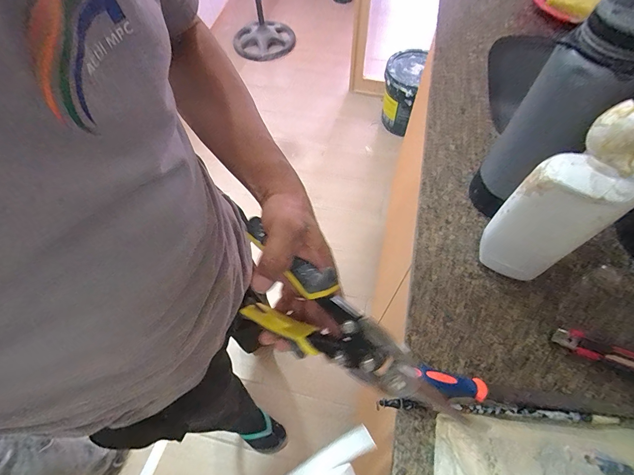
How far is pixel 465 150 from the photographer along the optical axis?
577mm

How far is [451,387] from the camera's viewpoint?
0.39 metres

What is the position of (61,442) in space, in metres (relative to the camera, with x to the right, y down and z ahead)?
(-0.674, 0.540, 0.871)

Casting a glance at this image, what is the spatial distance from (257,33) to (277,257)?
2343 millimetres

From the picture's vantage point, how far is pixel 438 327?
428 mm

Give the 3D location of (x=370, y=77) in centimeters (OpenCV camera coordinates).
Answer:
(31.2, -94.1, 194.0)

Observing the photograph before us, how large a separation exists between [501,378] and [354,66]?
1.80m

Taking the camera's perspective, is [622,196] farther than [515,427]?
No

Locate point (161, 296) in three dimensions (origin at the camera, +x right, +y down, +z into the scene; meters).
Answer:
(-0.126, 0.048, 0.267)

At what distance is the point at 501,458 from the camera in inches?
12.94

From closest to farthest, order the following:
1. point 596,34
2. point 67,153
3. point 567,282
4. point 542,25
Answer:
1. point 67,153
2. point 596,34
3. point 567,282
4. point 542,25

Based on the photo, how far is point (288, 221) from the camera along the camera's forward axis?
0.921 ft

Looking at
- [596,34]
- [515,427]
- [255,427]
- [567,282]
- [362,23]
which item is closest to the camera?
[596,34]

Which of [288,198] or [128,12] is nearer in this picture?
[128,12]

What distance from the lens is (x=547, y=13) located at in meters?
0.71

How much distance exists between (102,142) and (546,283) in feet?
1.73

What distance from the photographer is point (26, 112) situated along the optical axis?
15.3 cm

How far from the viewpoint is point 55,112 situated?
164 millimetres

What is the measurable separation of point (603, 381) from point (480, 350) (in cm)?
13.7

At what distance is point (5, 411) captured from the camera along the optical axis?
0.780 ft

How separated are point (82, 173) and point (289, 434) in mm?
1206

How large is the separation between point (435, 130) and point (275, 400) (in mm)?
1051

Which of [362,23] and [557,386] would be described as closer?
[557,386]
